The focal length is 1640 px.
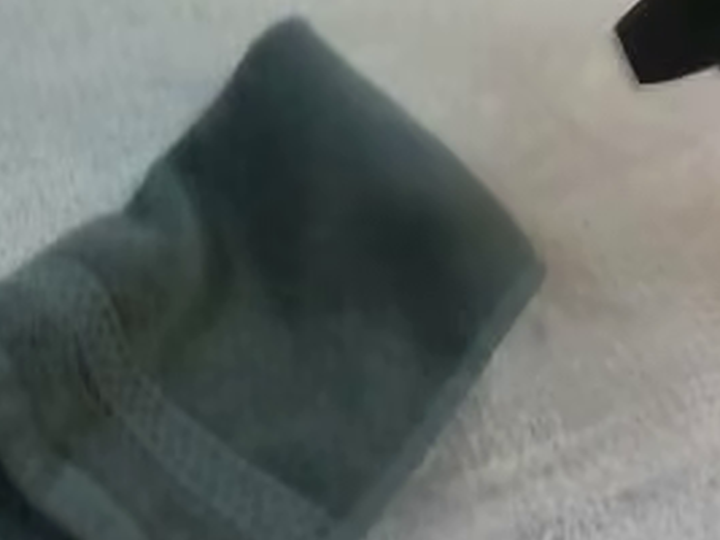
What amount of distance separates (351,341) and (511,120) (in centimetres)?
12.9

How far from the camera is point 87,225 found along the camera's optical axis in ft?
1.23

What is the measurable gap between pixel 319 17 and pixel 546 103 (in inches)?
2.80

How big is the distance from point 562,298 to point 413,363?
0.07m

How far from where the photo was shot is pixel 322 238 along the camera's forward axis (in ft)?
1.23

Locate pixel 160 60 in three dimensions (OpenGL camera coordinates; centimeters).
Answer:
(-5.3, 5.6, -43.8)

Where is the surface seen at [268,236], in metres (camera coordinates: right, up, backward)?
(-0.021, 0.008, -0.377)

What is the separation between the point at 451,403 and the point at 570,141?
13.2 cm

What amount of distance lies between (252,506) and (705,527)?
0.12 m

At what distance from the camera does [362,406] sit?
365 millimetres

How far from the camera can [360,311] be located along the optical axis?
375 millimetres

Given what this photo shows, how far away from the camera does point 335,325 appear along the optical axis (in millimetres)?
374

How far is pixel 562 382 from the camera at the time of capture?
1.353ft

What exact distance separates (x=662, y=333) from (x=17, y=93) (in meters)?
0.18

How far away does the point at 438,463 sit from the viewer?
0.38 metres

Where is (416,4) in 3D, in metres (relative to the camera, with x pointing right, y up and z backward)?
(0.017, 0.080, -0.499)

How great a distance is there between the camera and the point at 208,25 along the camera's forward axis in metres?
0.46

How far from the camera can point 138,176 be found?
0.41 m
